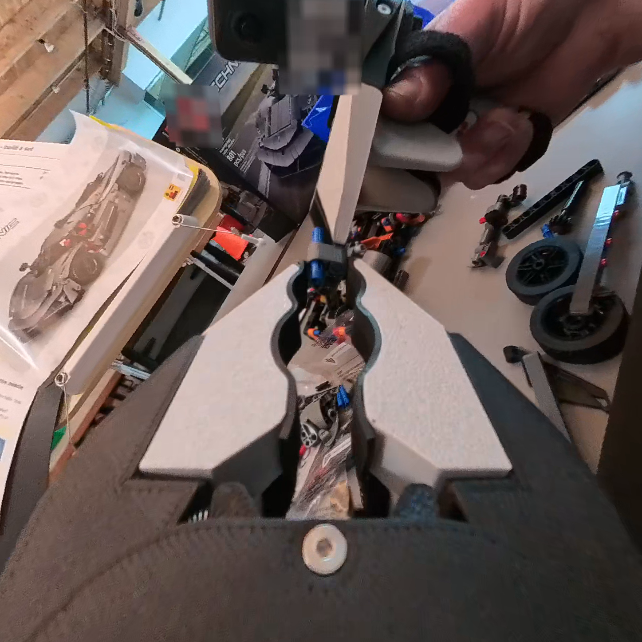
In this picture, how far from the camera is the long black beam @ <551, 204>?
around 24.1 cm

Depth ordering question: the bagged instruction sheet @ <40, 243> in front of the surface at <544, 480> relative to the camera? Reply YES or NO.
NO

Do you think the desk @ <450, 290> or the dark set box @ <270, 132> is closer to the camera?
the desk

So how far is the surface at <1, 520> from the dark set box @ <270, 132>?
around 60.9 cm

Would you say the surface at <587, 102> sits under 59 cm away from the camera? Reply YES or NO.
YES

